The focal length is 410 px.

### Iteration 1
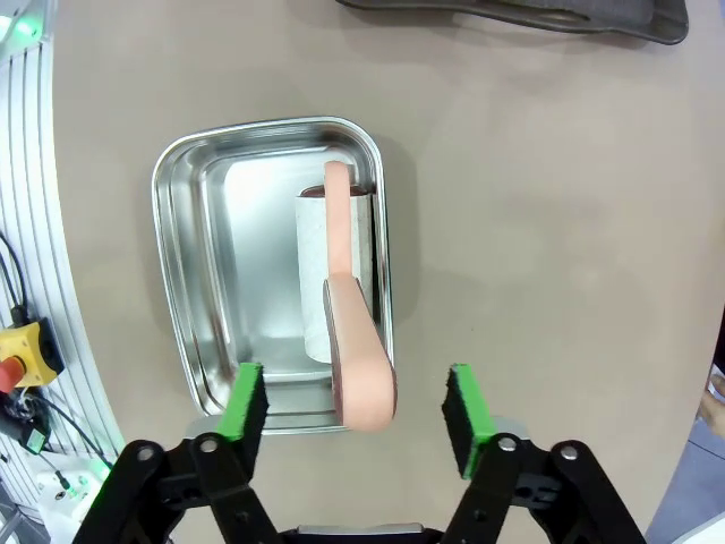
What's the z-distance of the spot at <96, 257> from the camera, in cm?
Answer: 26.9 cm
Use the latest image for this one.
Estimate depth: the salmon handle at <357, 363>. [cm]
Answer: 12.2 cm
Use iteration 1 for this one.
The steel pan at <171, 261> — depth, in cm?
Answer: 21.9 cm

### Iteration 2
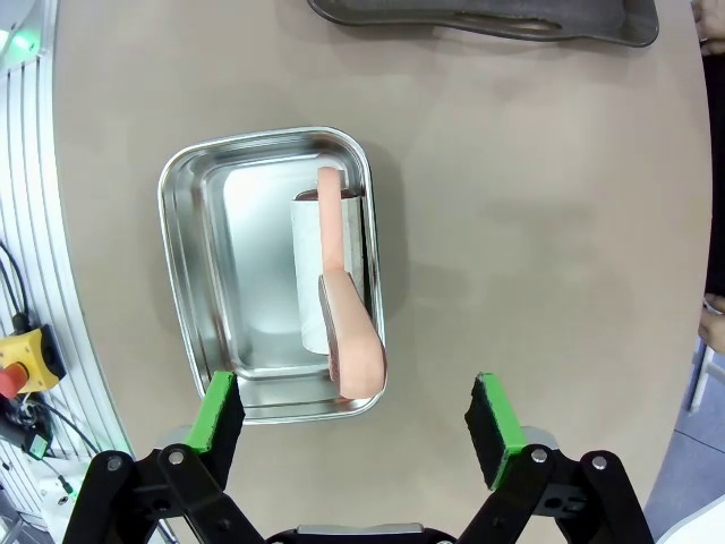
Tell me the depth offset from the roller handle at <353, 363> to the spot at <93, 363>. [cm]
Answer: 32.8 cm
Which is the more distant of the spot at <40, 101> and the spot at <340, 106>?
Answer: The spot at <40, 101>
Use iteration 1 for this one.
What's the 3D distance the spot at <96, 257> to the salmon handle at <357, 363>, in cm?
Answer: 25.4 cm
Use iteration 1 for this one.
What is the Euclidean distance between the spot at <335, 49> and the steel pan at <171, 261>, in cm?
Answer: 16.7 cm
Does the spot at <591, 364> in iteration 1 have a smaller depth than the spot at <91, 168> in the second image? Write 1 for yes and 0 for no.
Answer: 0
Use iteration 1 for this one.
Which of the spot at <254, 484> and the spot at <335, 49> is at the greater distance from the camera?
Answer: The spot at <254, 484>
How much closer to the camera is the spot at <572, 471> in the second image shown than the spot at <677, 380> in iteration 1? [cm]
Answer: 23.1 cm
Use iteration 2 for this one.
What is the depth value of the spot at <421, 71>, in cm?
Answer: 26.5 cm
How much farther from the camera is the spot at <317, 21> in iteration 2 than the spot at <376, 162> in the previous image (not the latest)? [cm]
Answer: 4.7 cm
